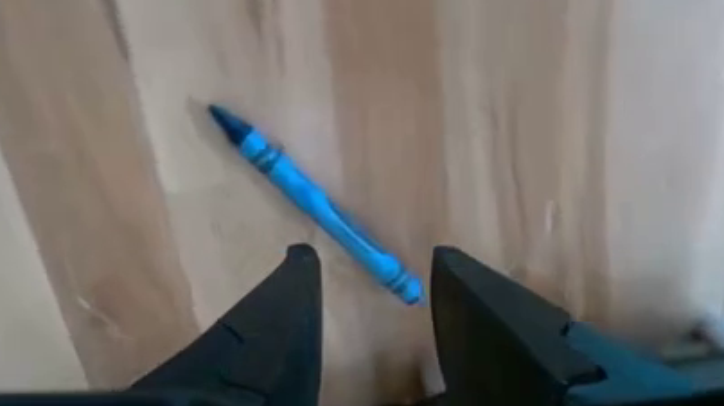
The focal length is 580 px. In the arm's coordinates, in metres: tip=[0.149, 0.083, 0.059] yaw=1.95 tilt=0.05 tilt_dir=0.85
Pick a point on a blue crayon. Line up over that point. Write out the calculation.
Blue crayon: at (317, 207)
Spot straight below the gripper: (359, 137)
Gap right in the image ≈ -0.013 m
Gap up in the image ≈ -0.021 m
Image right, in the arm's axes = (cos(yaw), sin(yaw)) = (cos(1.95), sin(1.95)) = (-0.370, 0.929)
Image up, in the arm's axes = (-sin(yaw), cos(yaw)) = (-0.929, -0.370)
Move = gap right × image right + gap up × image up = -0.013 × (-0.370, 0.929) + (-0.021) × (-0.929, -0.370) = (0.024, -0.004) m
Goal = tip + move = (0.149, 0.083) + (0.024, -0.004) = (0.173, 0.079) m
Distance to move = √(0.024² + (-0.004)²) = 0.024 m
Lined up already (within 0.02 m)? 0.024 ≥ 0.02, so no
